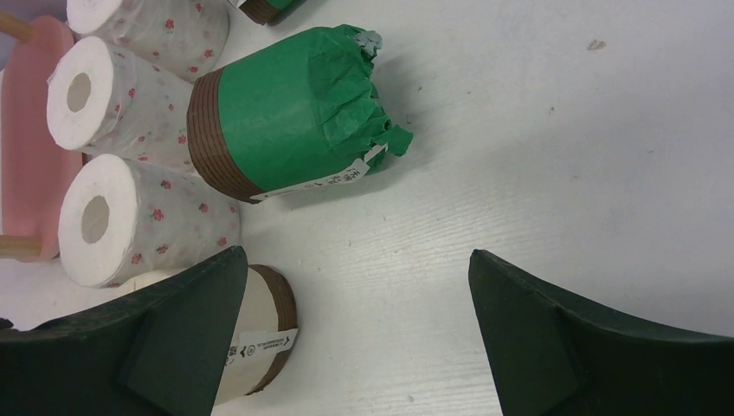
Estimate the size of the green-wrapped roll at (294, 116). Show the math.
Actual span ≈ 14.6 cm
Edges: (190, 151), (375, 90)
Apparent span = sqrt((375 - 190)^2 + (151 - 90)^2) = 195 px
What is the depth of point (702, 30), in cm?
24.0
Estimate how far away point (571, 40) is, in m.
0.273
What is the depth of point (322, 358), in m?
0.325
